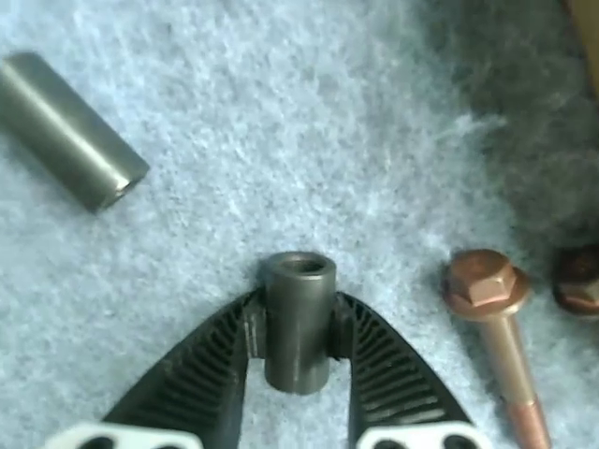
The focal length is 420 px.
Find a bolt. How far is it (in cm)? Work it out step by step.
Location: (577, 268)
Opposite edges: (576, 248), (576, 314)
Apparent size = 314 - 248 = 66 px
Real size ~ 1.7 cm
Distance from the camera = focal length * real size / apparent size = 420 * 1.7 / 66 = 10.8 cm
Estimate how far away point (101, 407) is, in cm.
13.2
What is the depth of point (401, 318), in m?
0.117
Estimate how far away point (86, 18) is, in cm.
9.0
